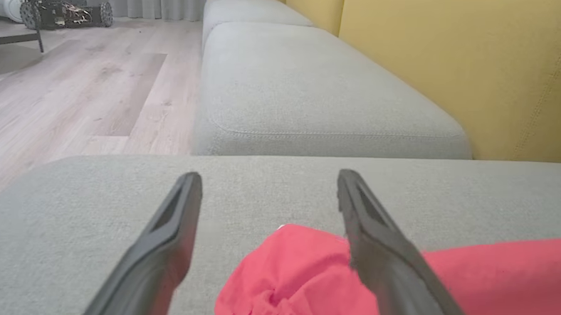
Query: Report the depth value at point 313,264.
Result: 25.3 cm
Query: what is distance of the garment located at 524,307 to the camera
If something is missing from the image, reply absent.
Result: 22.9 cm
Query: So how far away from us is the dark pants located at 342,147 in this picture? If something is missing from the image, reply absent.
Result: absent
